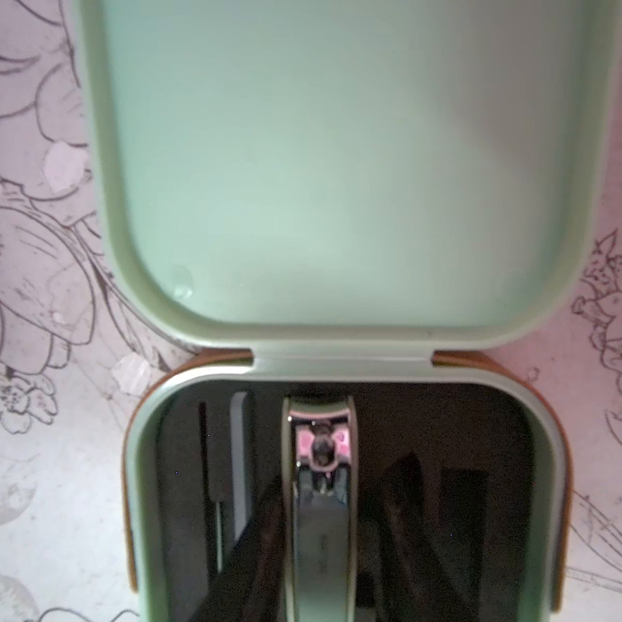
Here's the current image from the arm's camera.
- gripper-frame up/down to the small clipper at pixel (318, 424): Up by 2.6 centimeters.
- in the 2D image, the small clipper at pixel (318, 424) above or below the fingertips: Above.
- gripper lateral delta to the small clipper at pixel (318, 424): Left by 0.4 centimeters.
